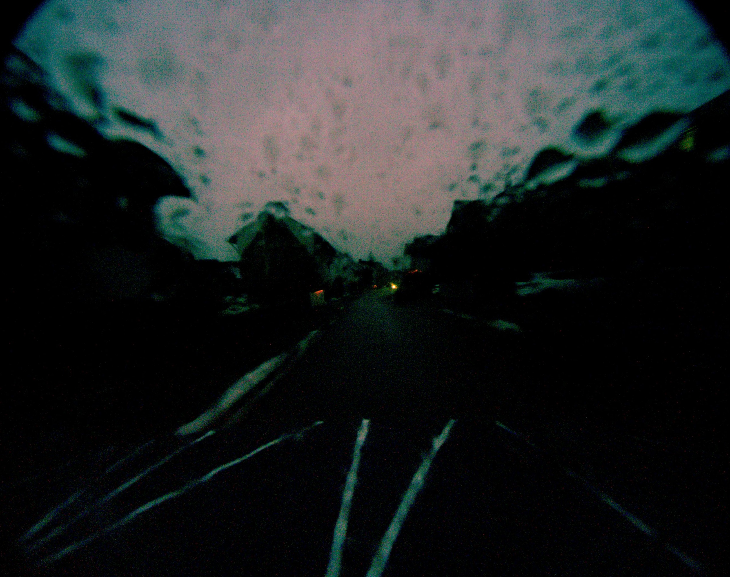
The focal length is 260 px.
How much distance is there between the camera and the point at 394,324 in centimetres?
1142

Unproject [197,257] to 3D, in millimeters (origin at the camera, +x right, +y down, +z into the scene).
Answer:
(-6665, -1312, 10104)

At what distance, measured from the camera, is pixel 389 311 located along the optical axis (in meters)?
17.5

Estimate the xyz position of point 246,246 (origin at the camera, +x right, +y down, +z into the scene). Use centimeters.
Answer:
(-1333, -500, 2850)

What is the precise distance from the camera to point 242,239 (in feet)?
93.2

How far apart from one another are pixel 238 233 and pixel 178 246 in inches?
820

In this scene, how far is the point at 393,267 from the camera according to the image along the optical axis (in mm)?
45804

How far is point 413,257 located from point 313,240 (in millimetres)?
37061

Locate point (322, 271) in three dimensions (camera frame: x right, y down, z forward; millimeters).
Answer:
(-5654, -2552, 33281)

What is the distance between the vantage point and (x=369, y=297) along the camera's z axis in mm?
37964

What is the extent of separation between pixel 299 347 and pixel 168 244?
641 centimetres

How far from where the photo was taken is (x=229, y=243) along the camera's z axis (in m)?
28.6

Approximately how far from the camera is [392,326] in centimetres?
1108

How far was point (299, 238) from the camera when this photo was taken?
28.5 meters

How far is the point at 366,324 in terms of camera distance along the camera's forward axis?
11.6 meters
